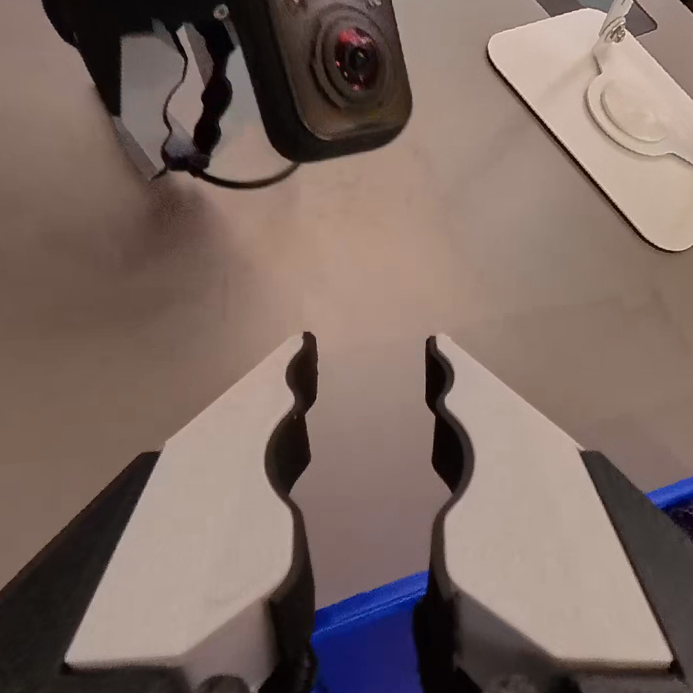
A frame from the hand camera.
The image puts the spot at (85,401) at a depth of 0.259 m.
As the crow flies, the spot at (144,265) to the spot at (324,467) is 0.141 m.
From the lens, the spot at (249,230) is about 0.324 m away.
